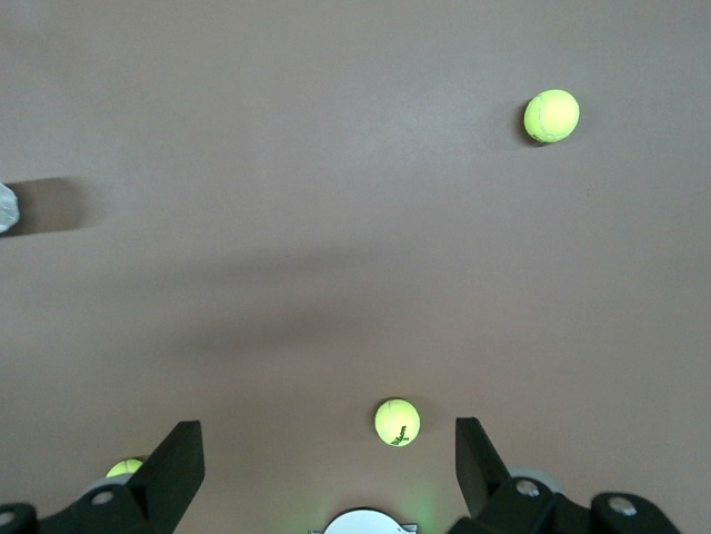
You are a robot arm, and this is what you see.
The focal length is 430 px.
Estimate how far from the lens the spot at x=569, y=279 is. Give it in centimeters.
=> 64.0 centimeters
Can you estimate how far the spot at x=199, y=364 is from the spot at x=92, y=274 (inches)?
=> 8.3 inches
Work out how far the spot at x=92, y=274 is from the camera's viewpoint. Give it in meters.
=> 0.650 meters
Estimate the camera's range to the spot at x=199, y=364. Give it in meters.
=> 0.678 meters
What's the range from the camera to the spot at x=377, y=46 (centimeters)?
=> 57.7 centimeters
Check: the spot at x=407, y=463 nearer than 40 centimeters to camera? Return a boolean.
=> false
